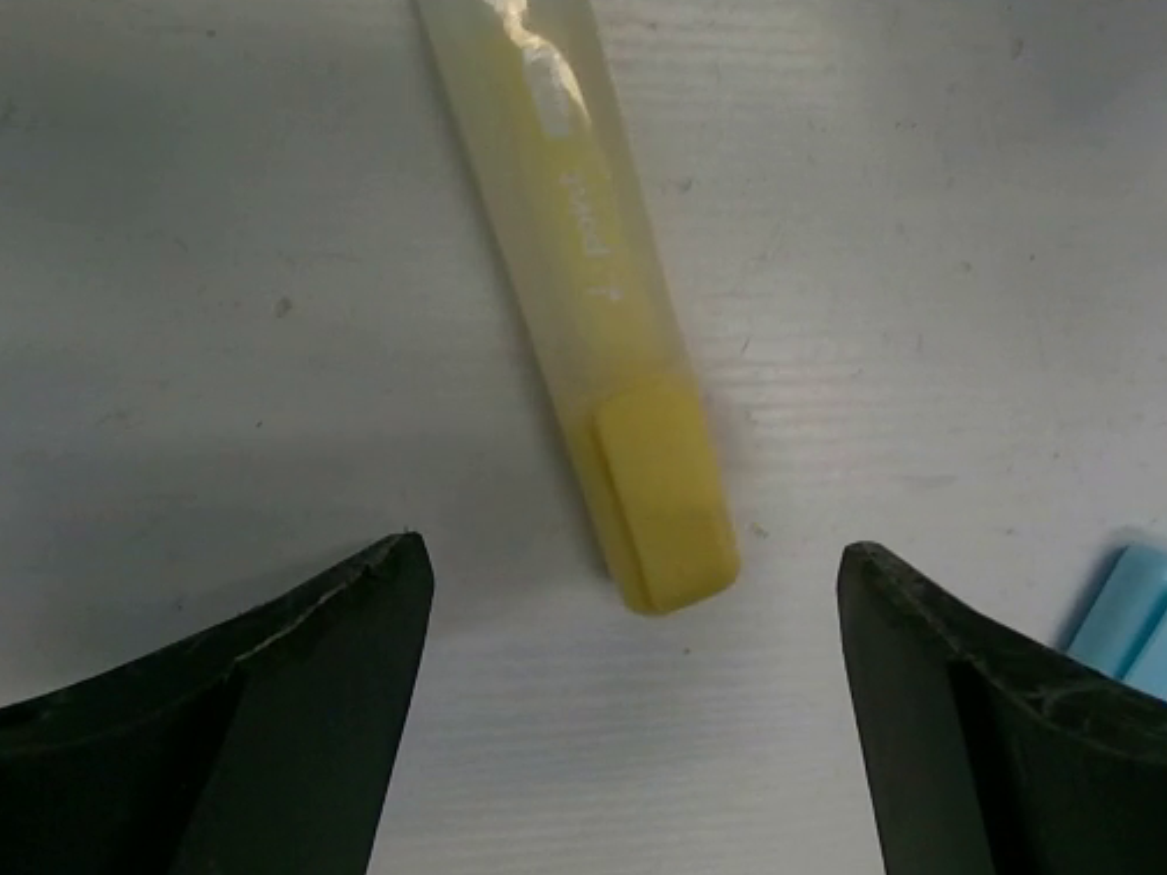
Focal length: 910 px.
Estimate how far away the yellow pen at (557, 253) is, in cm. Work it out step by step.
Actual span: about 2.5 cm
Edge pixels: (506, 269), (651, 225)
Span in pixels = sqrt((651 - 506)^2 + (269 - 225)^2) = 152 px
Distance = focal length * actual span / span in pixels = 910 * 2.5 / 152 = 15.0 cm
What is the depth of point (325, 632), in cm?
10.6
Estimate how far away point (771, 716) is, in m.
0.20
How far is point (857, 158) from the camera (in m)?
0.16
